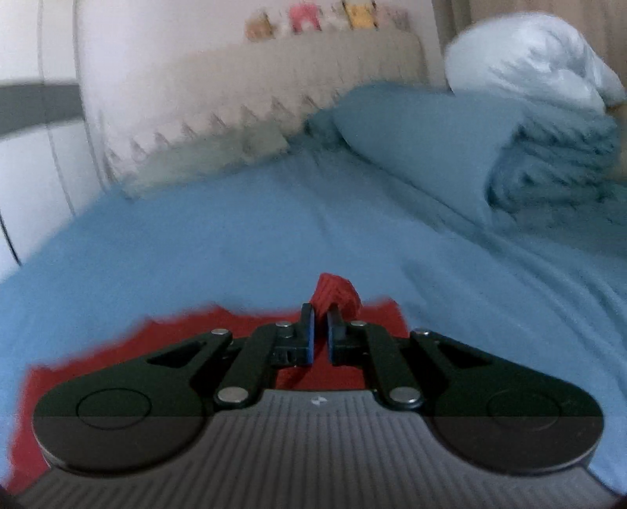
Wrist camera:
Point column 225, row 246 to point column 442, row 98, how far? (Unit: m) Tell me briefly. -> 0.480 m
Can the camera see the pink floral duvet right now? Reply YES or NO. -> NO
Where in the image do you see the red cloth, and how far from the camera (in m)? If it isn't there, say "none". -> column 335, row 294, 0.139 m
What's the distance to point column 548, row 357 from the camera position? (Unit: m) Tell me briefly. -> 0.187 m from the camera.
